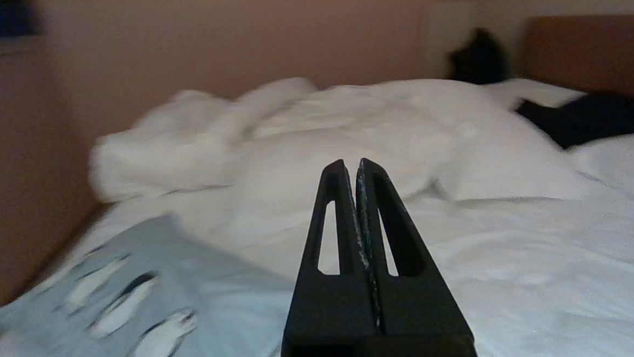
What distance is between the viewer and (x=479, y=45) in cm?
198.6

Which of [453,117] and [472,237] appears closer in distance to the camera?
[472,237]

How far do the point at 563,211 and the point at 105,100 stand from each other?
2.498 m

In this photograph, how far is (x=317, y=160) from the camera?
1.031 metres

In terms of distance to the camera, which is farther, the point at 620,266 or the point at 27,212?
the point at 27,212

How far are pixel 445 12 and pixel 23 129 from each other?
2553mm

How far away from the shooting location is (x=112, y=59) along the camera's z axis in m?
2.187

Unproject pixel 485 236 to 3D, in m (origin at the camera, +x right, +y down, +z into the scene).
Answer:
(0.416, 0.143, 0.851)

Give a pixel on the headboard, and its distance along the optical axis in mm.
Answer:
(600,52), 1427 mm

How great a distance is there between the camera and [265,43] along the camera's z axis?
7.436ft

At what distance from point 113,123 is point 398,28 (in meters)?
1.989

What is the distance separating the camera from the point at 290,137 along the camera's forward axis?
1.143m

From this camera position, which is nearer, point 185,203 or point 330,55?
point 185,203

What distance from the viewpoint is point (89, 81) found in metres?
2.222

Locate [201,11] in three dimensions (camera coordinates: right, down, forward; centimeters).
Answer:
(-69.0, -99.7, 214.2)

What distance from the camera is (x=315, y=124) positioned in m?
1.428

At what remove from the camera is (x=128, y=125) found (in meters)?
2.386

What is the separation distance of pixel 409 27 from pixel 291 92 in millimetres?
1161
